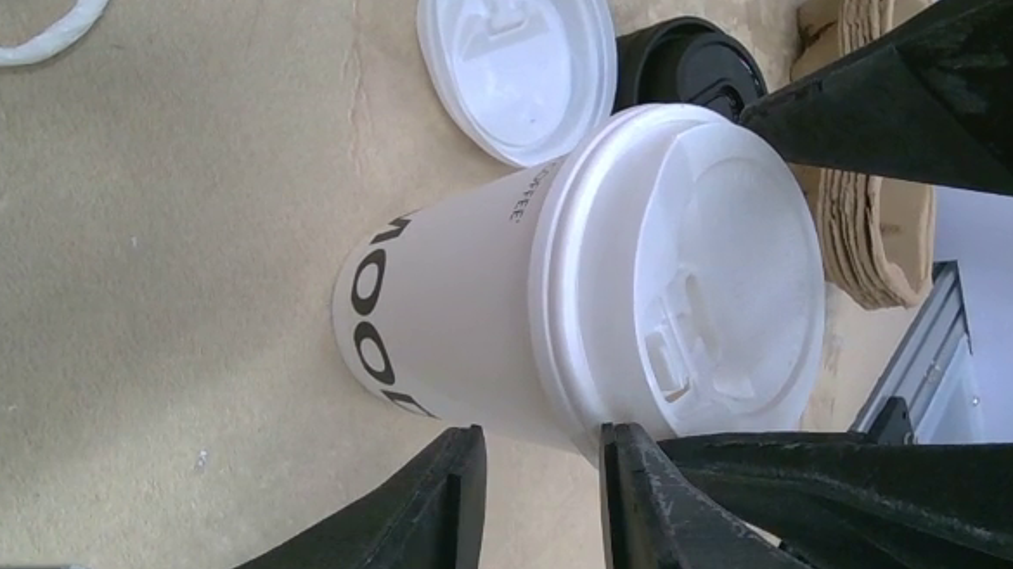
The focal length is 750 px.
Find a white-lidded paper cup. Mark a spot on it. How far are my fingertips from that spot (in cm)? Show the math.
Where the fingertips would meet: at (545, 441), depth ≈ 14.8 cm
White-lidded paper cup: at (586, 298), depth ≈ 14.4 cm
Ahead = object depth - fingertip depth = 14.4 - 14.8 = -0.4 cm
Right of the fingertips ≈ 0.8 cm
Down from the fingertips ≈ -2.8 cm
Distance = √(ahead² + right² + down²) = √((-0.4)² + 0.8² + (-2.8)²) = 2.9 cm
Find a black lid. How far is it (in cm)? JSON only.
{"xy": [683, 61], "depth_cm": 30.0}
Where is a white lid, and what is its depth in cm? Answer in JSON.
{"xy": [515, 21], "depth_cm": 27.8}
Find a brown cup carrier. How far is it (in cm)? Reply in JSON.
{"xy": [871, 211], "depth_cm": 37.7}
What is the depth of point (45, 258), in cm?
17.2
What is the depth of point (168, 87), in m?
0.192
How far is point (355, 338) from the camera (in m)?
0.212
